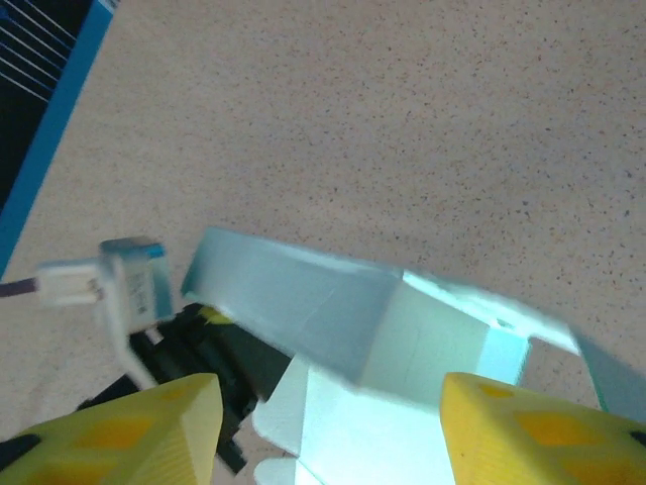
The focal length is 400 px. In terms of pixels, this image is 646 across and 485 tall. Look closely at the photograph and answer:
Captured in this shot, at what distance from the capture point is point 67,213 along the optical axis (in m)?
0.51

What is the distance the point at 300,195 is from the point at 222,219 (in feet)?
0.30

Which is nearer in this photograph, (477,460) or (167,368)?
(477,460)

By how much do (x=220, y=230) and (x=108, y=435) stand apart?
15.0 cm

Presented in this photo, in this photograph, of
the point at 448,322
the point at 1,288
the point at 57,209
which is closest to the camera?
the point at 448,322

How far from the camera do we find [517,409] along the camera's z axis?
0.07 metres

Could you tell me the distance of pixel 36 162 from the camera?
574 mm

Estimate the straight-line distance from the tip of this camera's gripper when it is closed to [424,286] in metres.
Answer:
0.05

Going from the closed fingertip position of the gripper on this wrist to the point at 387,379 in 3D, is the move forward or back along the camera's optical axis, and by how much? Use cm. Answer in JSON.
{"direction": "forward", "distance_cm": 2.3}

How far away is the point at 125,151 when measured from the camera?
1.663 ft

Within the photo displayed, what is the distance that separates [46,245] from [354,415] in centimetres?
46.3

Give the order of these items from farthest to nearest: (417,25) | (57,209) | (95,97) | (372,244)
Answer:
(95,97), (57,209), (417,25), (372,244)

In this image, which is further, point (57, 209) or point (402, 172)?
point (57, 209)

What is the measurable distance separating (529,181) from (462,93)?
0.352ft

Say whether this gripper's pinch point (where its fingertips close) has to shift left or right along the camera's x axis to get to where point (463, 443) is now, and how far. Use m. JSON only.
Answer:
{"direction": "right", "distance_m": 0.027}

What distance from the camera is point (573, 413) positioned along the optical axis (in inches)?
2.73

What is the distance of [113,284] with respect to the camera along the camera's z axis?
0.18 metres

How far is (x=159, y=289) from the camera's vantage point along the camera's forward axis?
19.0 centimetres

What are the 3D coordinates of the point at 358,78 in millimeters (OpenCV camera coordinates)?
(36, -178, 416)

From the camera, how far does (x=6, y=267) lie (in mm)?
531

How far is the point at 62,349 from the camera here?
1.501 ft

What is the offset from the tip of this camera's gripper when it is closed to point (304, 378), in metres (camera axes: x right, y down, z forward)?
(-0.016, 0.060, 0.191)

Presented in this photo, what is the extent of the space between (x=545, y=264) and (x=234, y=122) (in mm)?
352

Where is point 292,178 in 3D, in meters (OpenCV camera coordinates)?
(-0.034, -0.071, 0.412)

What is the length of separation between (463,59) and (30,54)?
602 millimetres

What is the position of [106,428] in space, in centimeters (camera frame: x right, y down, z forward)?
(-4.0, 3.4, 7.2)
